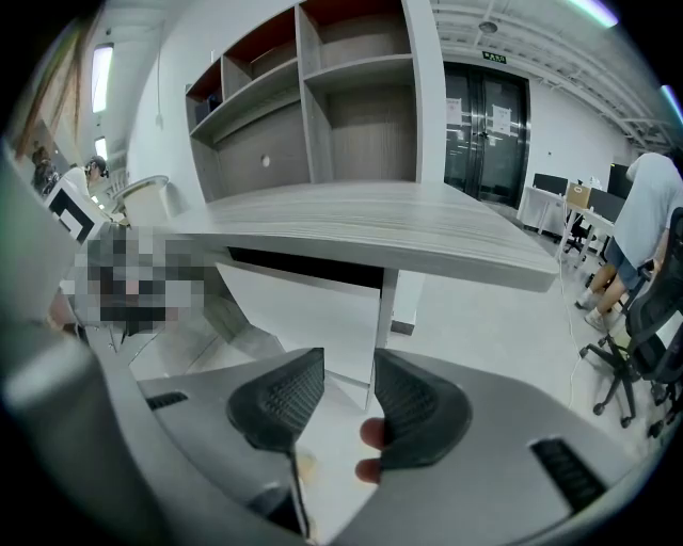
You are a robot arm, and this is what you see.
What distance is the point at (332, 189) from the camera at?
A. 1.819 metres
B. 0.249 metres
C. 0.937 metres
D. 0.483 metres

B

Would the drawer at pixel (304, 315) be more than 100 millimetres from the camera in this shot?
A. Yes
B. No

A

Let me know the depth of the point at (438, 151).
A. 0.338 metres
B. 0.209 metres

A

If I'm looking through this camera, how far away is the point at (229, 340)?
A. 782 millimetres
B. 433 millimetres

A

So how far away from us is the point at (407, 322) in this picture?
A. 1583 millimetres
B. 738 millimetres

B

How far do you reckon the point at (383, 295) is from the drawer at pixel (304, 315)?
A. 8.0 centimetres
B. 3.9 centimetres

A

